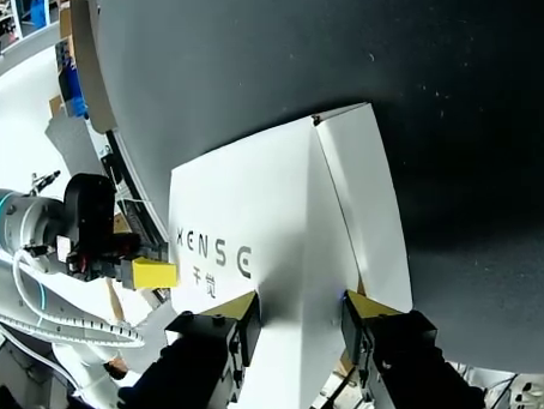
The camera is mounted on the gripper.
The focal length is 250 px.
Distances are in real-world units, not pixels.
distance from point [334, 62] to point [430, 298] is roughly 149mm
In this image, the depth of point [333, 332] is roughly 105mm.
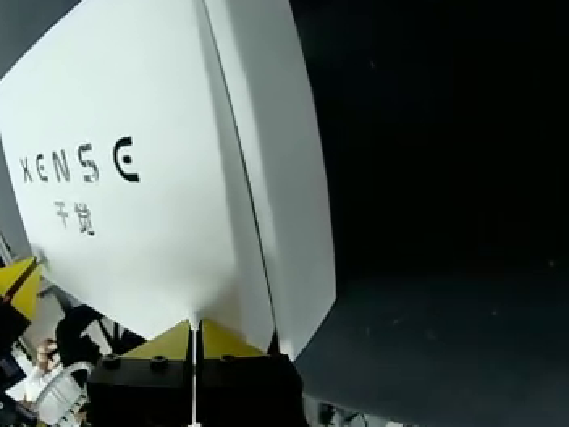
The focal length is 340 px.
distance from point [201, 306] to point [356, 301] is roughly 66mm
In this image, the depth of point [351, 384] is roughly 158mm.
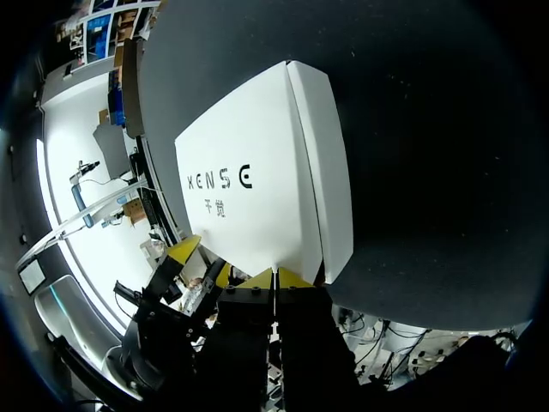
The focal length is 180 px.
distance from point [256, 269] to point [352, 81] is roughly 143mm
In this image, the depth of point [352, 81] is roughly 83mm.
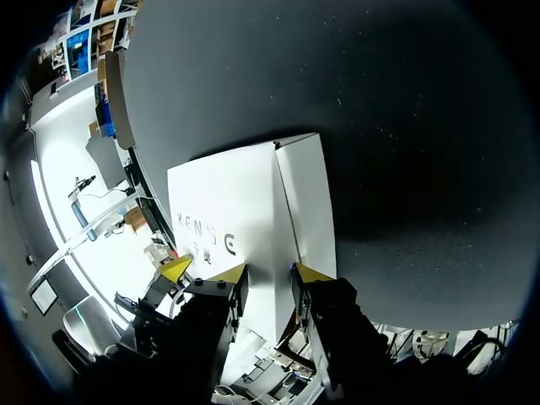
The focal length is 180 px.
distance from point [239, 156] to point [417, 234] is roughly 122mm
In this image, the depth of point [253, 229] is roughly 103mm.
